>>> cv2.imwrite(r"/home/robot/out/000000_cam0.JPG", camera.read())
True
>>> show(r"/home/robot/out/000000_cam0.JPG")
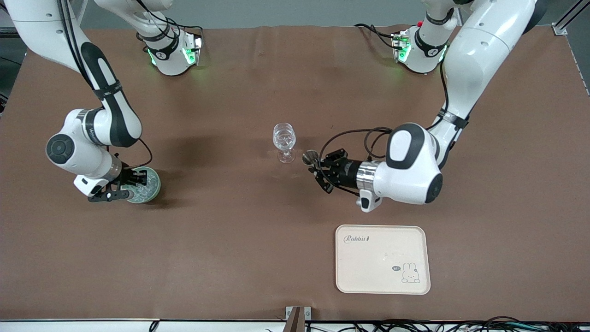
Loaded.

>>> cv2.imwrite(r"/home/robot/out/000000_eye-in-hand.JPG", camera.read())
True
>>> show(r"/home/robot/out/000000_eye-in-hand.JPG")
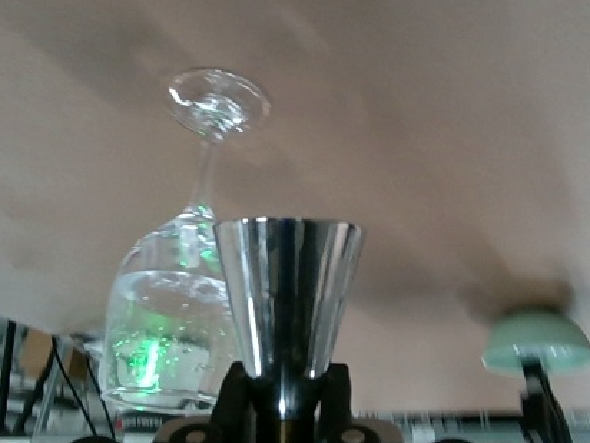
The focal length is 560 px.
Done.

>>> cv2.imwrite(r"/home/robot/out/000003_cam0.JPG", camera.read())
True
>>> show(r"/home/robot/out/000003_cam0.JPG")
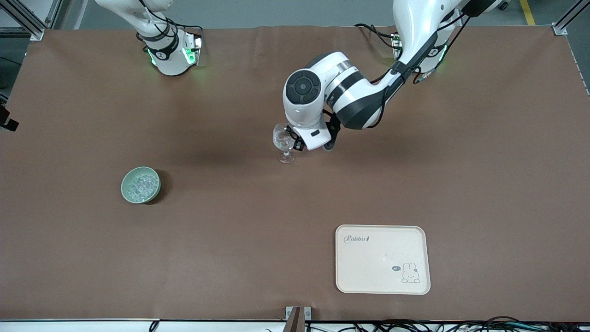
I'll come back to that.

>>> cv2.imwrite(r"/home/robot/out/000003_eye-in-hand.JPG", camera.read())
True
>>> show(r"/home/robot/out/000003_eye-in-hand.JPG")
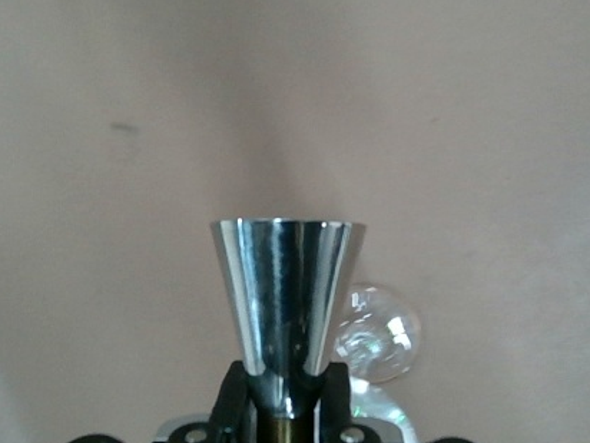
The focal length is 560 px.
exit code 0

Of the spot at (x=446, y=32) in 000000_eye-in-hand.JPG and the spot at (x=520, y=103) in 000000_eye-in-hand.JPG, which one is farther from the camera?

The spot at (x=520, y=103) in 000000_eye-in-hand.JPG lies farther out.

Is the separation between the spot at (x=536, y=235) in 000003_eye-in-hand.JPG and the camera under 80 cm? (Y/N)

Y

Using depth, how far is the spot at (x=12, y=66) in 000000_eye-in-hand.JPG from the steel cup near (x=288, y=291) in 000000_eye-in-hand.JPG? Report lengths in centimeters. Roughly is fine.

Somewhere around 31 cm.

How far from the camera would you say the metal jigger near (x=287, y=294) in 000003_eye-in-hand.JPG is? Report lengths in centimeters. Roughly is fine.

13 cm.

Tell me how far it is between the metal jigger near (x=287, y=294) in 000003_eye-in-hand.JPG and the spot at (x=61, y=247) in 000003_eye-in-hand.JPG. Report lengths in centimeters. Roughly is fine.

Around 32 cm, point to point.

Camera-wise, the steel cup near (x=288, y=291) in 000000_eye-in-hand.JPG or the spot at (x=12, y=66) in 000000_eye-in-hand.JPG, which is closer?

The steel cup near (x=288, y=291) in 000000_eye-in-hand.JPG is closer.

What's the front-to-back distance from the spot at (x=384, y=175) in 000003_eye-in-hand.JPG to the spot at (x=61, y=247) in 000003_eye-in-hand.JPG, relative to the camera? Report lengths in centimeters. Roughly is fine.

7 cm behind.

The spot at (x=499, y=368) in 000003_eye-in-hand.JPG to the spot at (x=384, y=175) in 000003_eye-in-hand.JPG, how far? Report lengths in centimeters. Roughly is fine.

The distance is about 14 cm.

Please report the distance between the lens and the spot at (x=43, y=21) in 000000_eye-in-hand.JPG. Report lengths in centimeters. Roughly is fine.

Somewhere near 33 cm.

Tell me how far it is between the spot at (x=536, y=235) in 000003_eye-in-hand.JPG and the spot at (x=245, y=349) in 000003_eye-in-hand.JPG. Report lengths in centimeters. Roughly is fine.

About 24 cm, straight-line.

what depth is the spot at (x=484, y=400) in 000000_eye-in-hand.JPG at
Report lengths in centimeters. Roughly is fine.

That's 116 cm.

